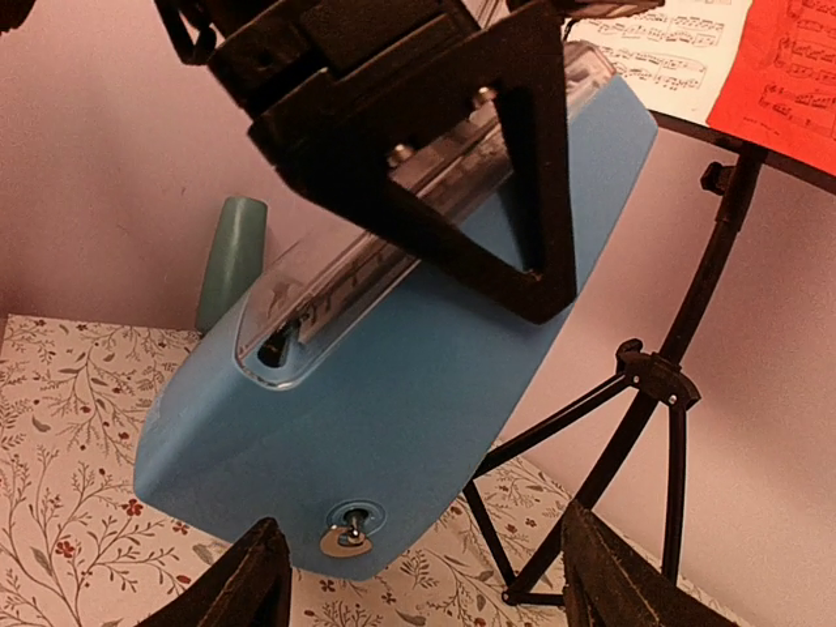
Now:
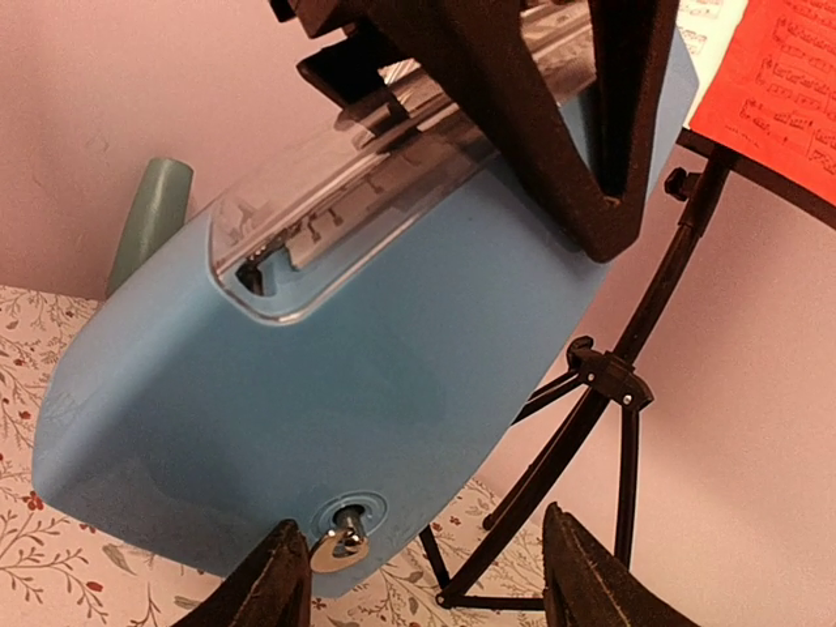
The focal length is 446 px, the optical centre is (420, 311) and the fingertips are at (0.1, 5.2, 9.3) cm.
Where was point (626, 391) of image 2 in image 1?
[671, 391]
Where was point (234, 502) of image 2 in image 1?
[271, 508]
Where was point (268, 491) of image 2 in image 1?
[293, 501]
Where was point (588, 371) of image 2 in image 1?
[633, 374]
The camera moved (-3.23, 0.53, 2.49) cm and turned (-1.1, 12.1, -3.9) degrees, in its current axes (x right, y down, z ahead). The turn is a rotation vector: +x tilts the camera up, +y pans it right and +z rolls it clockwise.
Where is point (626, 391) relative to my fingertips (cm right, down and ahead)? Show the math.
Match in image 1: (671, 391)
Lens distortion: too large to triangulate
Depth ≈ 28.6 cm
Right of the camera ≈ 14.4 cm
Down from the camera ≈ 5.6 cm
Offset = (right, down, depth) - fingertips = (14.4, 5.6, 28.6) - (0.1, 5.2, 9.3) = (14.3, 0.4, 19.3) cm
Between the fingers? no
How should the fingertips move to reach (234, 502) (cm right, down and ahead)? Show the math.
Match in image 1: (271, 508)
Lens distortion: noticeable, but triangulation still works here
Corrected for the turn = (271, 508) rotated by (1.1, -12.1, 3.9) degrees = (144, 503)
Parallax in x = 144 - 234 = -90 px
Pixels from centre = 144 - 420 = -276 px
Depth = (focal length * move right - pixels from centre * move ahead) / parallax = (446 * (-3.23) - (-276) * 2.49) / (-90) = (-1440.58 - (-687.24)) / (-90) = -753.34 / (-90) = 8.4 cm
Right of the camera ≈ -4.0 cm
Down from the camera ≈ 4.1 cm
Offset = (right, down, depth) - fingertips = (-4.0, 4.1, 8.4) - (0.1, 5.2, 9.3) = (-4.1, -1.1, -0.9) cm
Between the fingers? maybe
